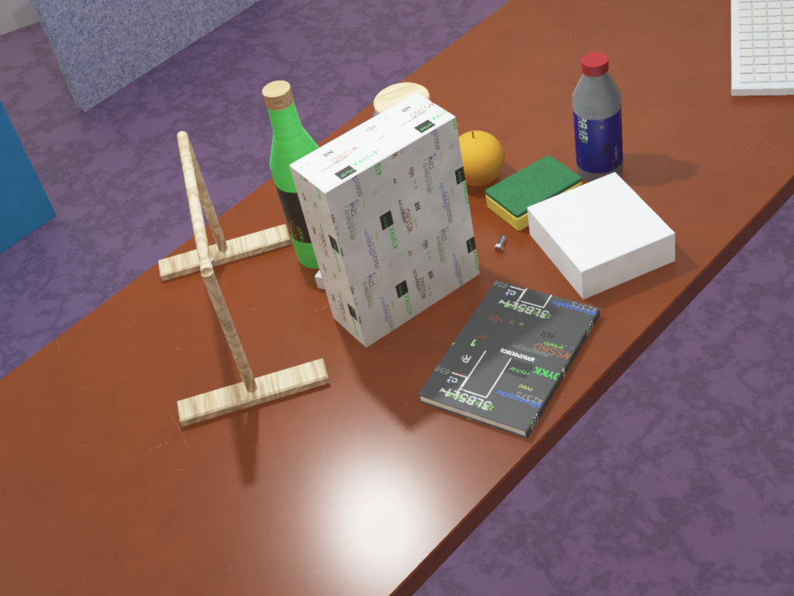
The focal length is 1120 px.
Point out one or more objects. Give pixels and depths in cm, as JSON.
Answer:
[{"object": "book", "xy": [510, 358], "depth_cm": 114.8}]

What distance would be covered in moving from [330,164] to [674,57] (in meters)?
0.628

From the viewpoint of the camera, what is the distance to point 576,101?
1.277 m

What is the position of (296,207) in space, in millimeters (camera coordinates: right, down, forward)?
(-112, -101, 1250)

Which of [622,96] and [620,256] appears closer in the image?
[620,256]

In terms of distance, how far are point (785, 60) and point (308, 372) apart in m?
0.744

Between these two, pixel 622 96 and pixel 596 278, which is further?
pixel 622 96

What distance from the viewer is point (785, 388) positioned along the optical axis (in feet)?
6.882

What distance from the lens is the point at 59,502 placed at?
112.5 centimetres

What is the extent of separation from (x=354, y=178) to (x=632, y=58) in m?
0.605

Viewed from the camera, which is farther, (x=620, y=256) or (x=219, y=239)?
(x=219, y=239)

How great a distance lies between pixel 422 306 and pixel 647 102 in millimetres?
443

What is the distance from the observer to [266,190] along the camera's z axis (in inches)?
56.57

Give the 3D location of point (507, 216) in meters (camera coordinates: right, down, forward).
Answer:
(0.129, -0.094, 1.305)

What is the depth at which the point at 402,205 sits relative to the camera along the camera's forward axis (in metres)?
1.130

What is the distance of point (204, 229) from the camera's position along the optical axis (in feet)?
3.621

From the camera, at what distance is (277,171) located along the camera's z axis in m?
1.222

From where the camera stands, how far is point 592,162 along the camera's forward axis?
132.0 centimetres
